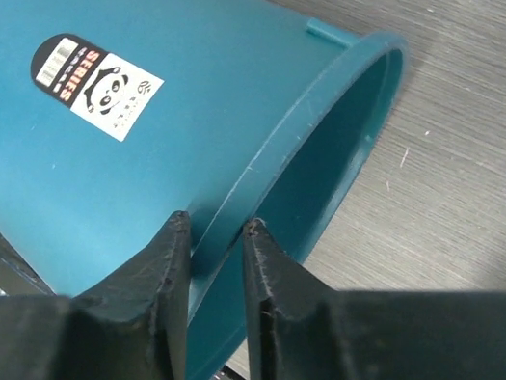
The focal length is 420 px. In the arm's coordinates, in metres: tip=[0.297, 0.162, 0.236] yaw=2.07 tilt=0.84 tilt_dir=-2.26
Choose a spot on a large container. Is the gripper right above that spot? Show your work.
Large container: at (124, 96)
Going straight down, the gripper lands at: (217, 225)
Offset right in the picture ≈ -0.041 m
Offset up in the picture ≈ 0.048 m
Picture right, in the arm's axes = (cos(yaw), sin(yaw)) = (cos(2.07), sin(2.07)) = (-0.479, 0.878)
Picture up, in the arm's axes = (-sin(yaw), cos(yaw)) = (-0.878, -0.479)
Move = offset right × picture right + offset up × picture up = -0.041 × (-0.479, 0.878) + 0.048 × (-0.878, -0.479) = (-0.023, -0.059) m
Target = tip + move = (0.297, 0.162) + (-0.023, -0.059) = (0.274, 0.103) m
Length of the move = √((-0.023)² + (-0.059)²) = 0.063 m
Lined up (within 0.02 m)? 0.063 ≥ 0.02, so no
